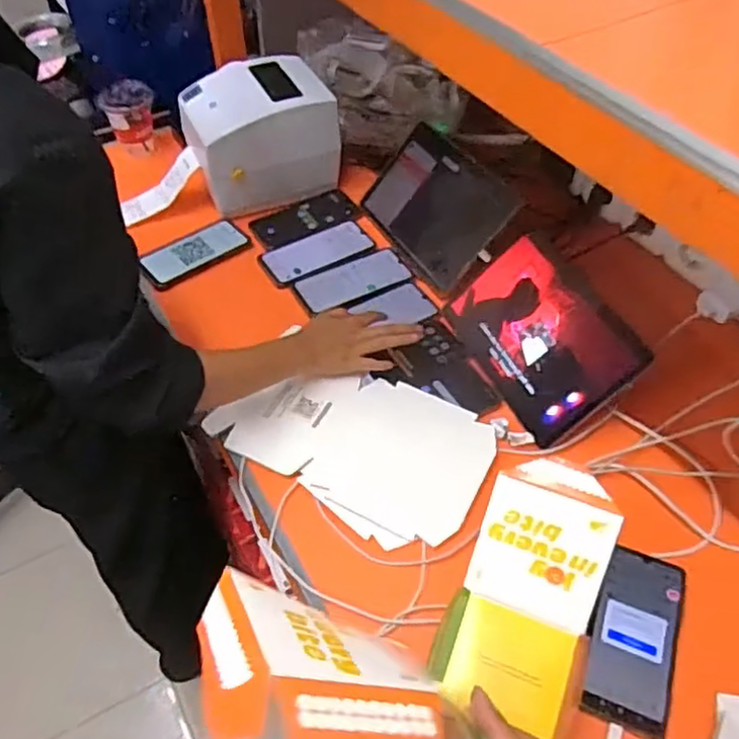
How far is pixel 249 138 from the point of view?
104.5 cm

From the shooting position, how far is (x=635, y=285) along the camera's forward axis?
1.015 metres

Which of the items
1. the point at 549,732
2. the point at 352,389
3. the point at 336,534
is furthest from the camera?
the point at 352,389

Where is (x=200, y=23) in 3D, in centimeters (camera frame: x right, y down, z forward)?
(-31.9, -65.4, 126.3)

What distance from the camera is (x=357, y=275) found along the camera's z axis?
40.28 inches

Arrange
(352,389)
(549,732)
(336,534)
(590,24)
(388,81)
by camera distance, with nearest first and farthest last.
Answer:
(549,732)
(590,24)
(336,534)
(352,389)
(388,81)

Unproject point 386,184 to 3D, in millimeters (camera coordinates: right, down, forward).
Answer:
(28, -311, 1137)

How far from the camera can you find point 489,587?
2.026 ft

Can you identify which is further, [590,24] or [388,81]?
[388,81]

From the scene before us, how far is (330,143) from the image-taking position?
111.3cm

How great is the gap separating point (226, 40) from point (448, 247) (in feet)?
2.049

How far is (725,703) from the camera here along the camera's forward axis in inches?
24.60

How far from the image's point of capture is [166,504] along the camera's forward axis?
3.248 feet

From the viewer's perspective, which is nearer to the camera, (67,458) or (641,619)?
(641,619)

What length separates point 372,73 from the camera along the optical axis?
4.118 ft

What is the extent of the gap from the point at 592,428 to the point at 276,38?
984mm

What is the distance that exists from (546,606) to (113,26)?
46.97 inches

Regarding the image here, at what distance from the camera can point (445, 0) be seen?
0.612 m

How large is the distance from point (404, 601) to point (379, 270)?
20.09 inches

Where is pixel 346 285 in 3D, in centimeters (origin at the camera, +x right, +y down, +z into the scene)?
(-3.4, -12.4, 100.7)

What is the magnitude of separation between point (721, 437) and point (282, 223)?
0.716 m

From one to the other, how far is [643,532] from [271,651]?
0.540 metres

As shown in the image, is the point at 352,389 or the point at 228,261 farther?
the point at 228,261
